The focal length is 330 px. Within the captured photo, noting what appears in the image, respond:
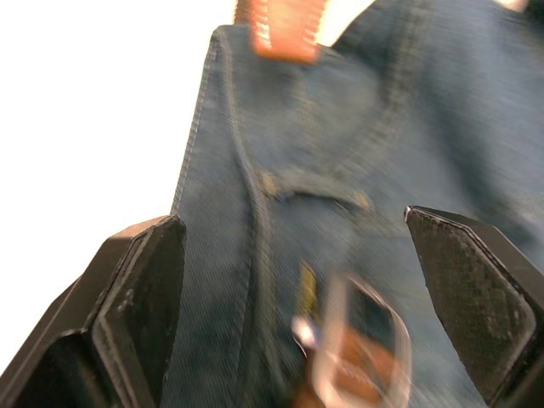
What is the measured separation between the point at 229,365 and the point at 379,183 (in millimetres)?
108

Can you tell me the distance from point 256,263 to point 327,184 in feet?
0.176

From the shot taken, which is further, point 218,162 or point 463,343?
point 218,162

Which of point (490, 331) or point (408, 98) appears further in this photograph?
point (408, 98)

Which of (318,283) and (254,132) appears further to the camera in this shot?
(254,132)

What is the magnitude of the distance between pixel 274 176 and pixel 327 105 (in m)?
0.060

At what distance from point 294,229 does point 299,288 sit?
0.089ft

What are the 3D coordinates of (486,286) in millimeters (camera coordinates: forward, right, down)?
(66, 43, 17)

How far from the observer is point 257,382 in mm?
117

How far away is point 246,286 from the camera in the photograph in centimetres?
13.6

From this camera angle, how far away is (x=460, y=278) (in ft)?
0.245

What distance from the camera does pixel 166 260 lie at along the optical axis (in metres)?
0.080

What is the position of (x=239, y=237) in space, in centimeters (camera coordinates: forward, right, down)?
(14.4, -1.4, 1.6)

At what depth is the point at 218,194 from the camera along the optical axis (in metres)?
0.154

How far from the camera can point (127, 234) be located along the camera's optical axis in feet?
0.250

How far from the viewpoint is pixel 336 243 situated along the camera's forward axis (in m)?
0.147

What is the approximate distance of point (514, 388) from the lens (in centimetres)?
6.2

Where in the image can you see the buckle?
[357,344]
